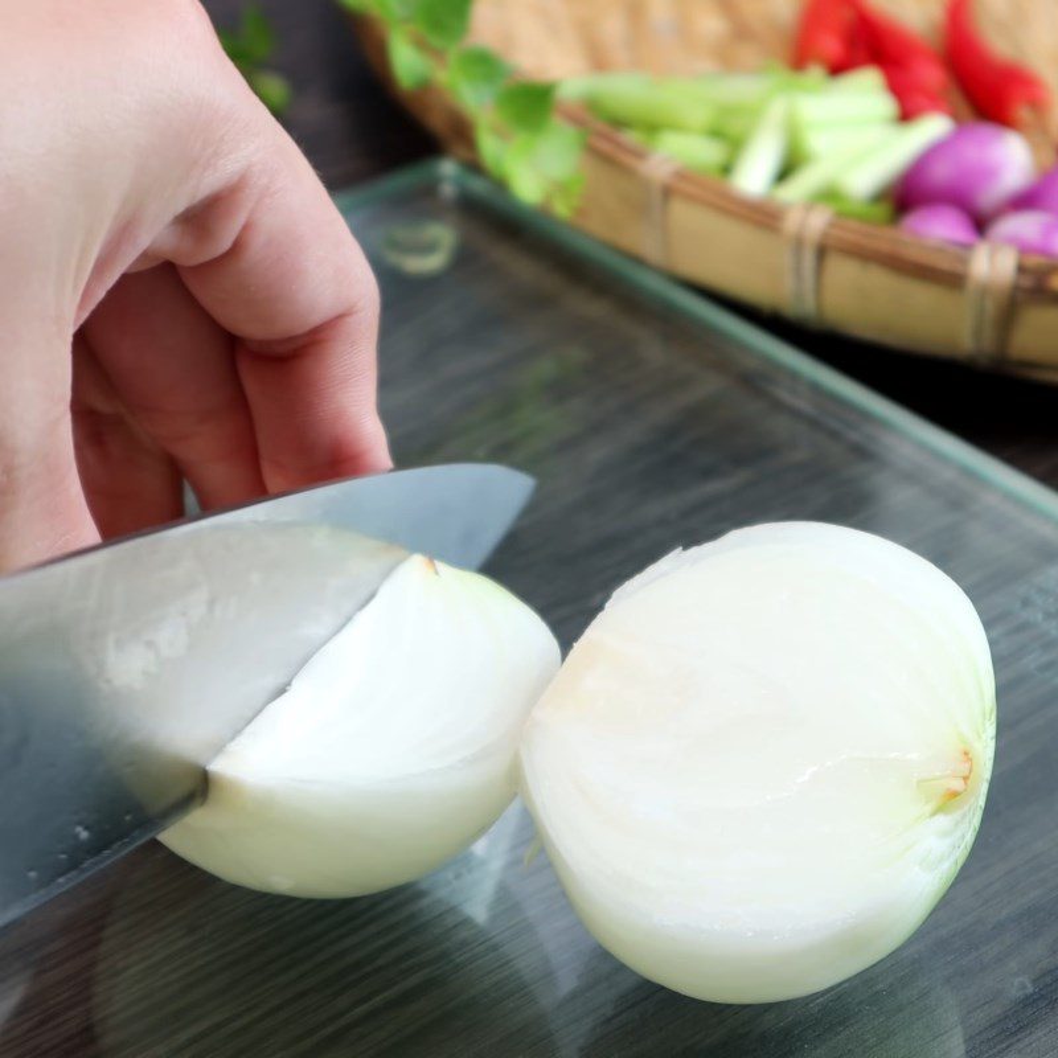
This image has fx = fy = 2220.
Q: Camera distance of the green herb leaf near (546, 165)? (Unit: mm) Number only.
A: 584
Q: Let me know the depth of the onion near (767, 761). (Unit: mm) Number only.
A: 391
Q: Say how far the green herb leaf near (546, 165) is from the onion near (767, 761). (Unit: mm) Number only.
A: 240
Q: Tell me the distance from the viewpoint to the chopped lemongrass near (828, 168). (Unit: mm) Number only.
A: 658
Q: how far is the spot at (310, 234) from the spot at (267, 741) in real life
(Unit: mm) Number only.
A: 102
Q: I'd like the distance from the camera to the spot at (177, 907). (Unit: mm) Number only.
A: 440
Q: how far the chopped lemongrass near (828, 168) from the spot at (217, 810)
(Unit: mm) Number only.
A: 331
